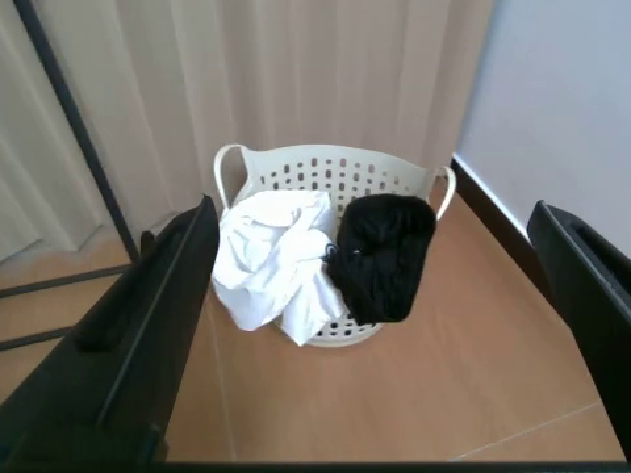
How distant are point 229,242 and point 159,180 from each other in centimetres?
53.7

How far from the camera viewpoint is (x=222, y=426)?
0.861 meters

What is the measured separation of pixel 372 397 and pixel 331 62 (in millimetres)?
786

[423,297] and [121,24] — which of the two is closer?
[121,24]

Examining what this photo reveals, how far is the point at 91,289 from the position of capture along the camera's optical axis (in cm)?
112.0

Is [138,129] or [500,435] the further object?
[138,129]

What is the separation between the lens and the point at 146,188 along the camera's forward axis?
116.8 centimetres

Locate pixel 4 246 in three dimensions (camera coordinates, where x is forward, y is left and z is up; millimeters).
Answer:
(1135, 785, -25)

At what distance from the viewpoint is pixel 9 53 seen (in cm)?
90.4

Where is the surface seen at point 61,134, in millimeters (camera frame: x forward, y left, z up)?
(1043, 594, 239)

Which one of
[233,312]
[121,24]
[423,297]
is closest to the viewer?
[233,312]

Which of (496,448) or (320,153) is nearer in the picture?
(496,448)

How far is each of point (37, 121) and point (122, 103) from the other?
187mm

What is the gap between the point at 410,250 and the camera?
70.4 centimetres

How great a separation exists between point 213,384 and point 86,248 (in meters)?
0.572

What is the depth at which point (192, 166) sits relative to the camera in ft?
3.731

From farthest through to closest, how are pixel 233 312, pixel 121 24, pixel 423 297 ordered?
pixel 423 297 → pixel 121 24 → pixel 233 312

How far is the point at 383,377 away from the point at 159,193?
768mm

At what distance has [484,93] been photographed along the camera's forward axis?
1167mm

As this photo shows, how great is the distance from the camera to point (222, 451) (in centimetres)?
82.6

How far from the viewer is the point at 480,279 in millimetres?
1124

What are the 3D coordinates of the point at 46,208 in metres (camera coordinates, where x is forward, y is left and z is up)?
(1.074, 0.644, 0.068)

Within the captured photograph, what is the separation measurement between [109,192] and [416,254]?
2.013 ft
